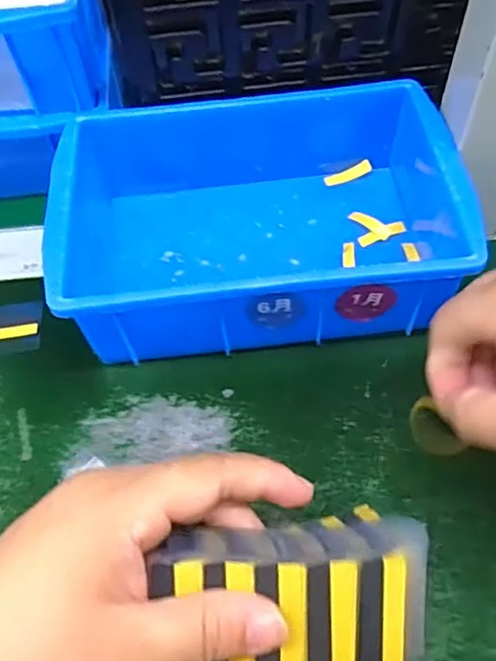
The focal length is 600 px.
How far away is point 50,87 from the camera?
323mm

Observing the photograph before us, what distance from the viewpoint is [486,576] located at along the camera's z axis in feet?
0.81

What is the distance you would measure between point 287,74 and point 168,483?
9.47 inches

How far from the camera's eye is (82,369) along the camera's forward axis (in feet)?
1.03

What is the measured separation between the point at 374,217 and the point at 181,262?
0.12 m

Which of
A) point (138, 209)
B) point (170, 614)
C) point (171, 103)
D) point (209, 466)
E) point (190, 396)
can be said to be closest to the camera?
point (170, 614)

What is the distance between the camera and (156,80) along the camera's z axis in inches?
12.68

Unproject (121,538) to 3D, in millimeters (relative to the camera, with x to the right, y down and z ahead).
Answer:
(-37, 62, 181)

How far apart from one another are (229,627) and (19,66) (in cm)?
28.3

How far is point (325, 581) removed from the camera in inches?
7.59

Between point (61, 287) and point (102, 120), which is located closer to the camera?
point (61, 287)

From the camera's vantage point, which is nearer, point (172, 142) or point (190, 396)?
point (190, 396)

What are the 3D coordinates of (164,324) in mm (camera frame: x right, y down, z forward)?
(-39, -3, 281)

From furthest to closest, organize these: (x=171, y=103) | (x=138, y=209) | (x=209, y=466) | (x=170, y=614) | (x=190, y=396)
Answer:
(x=138, y=209) → (x=171, y=103) → (x=190, y=396) → (x=209, y=466) → (x=170, y=614)

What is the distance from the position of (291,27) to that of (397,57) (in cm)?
6.4

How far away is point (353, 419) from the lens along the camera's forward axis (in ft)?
0.96

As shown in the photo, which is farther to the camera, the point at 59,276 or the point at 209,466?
the point at 59,276

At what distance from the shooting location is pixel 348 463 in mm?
278

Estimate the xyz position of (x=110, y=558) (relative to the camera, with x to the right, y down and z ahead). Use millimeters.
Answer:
(-40, 67, 178)

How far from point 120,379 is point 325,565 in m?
0.15

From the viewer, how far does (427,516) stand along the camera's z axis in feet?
0.86

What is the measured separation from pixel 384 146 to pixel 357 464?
193 millimetres

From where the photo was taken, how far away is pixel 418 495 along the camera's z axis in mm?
268
